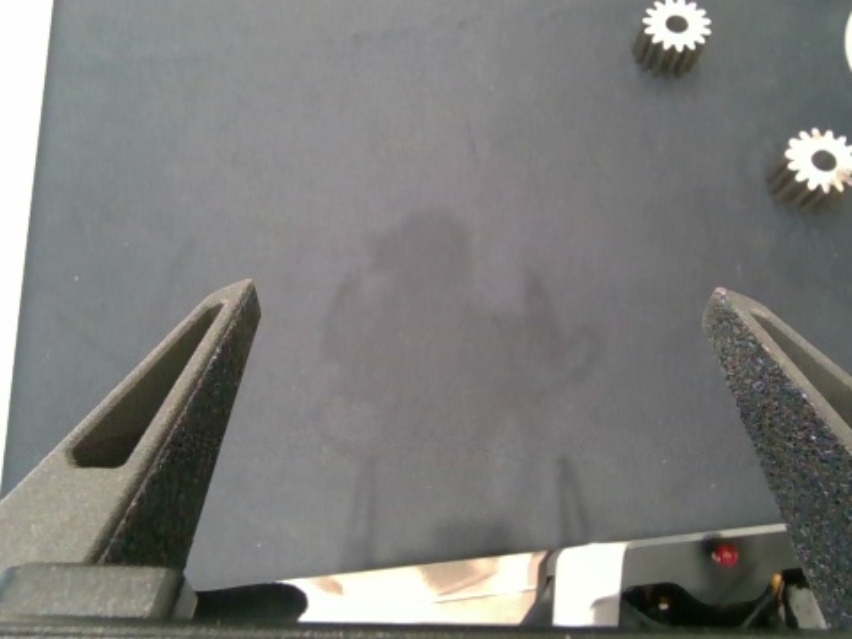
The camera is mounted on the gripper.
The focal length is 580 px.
object width the gear at <819, 169>	0.04 m.
